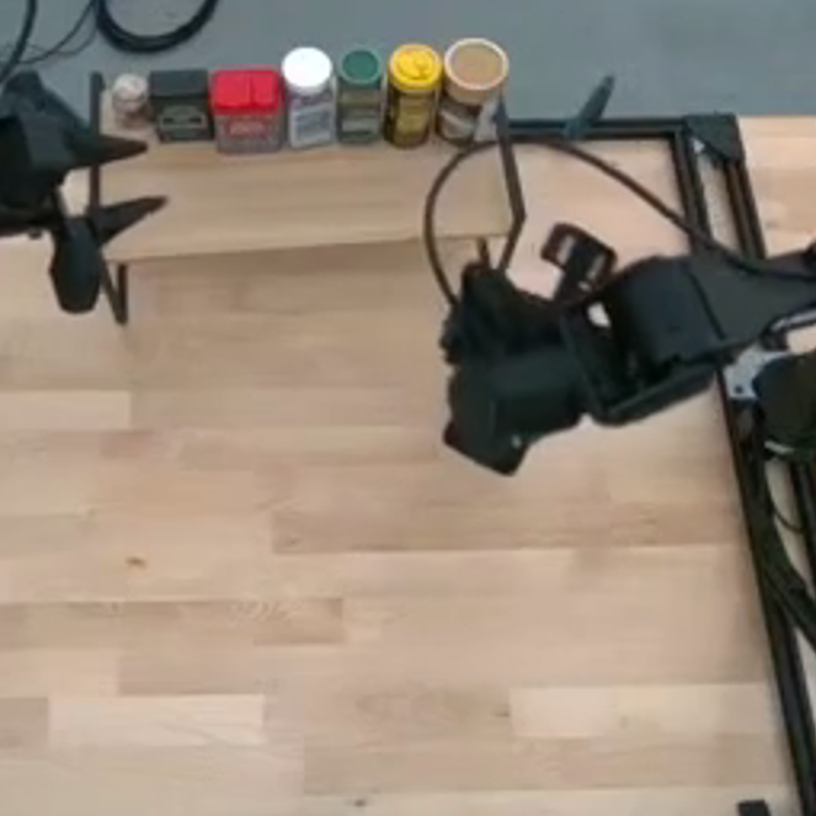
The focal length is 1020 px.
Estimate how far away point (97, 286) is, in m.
0.739
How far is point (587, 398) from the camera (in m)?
0.604
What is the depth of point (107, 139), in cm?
80.4
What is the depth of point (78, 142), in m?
0.790
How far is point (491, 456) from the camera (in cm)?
72.7
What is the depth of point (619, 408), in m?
0.588
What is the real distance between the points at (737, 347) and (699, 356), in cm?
2.6
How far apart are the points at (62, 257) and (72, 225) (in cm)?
2.7
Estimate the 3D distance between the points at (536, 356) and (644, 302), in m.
0.070
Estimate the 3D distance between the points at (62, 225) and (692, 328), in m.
0.450
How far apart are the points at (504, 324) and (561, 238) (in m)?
0.087
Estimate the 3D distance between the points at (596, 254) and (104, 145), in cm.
38.5
